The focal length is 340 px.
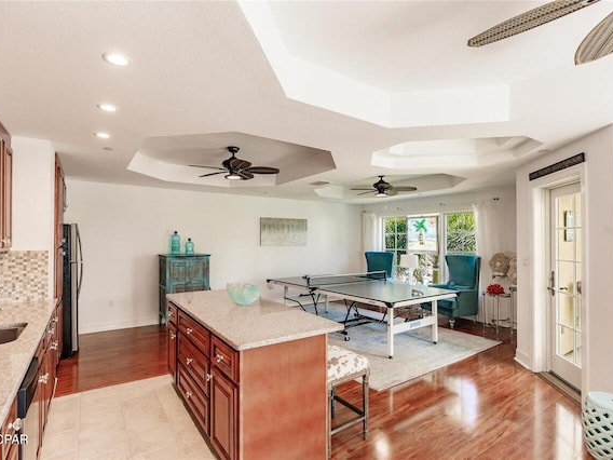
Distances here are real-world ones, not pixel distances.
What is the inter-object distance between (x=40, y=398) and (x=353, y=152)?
314 cm

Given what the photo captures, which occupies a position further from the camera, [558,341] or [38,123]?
[558,341]

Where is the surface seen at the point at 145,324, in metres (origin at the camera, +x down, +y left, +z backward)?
(1.55, 2.66, -5.46)

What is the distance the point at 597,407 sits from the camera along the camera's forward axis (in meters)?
2.32

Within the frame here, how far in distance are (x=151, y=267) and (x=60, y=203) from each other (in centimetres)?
203

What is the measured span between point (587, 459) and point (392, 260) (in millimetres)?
4910

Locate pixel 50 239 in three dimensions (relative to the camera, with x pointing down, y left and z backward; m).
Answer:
(0.08, 2.29, -2.94)

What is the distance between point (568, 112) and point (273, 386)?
2.77 metres

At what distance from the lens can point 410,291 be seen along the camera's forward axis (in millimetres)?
4705

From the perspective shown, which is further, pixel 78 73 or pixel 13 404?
pixel 78 73

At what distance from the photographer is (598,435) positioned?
2277mm

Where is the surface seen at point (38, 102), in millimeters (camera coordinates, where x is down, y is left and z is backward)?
(-825, 1732, -2125)

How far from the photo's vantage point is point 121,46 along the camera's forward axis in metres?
1.53

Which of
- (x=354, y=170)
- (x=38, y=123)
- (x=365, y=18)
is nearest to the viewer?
(x=365, y=18)

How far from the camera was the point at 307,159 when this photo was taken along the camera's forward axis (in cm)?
481

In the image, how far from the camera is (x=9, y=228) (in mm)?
2640

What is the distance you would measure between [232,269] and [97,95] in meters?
4.68

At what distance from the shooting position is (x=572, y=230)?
3.45 meters

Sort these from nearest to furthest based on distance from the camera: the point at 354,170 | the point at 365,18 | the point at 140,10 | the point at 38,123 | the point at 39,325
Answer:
the point at 140,10 < the point at 365,18 < the point at 39,325 < the point at 38,123 < the point at 354,170

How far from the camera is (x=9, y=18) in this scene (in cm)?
131

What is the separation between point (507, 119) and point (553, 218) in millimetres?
1784

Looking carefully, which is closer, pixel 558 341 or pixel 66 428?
pixel 66 428

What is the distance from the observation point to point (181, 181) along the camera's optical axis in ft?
16.9
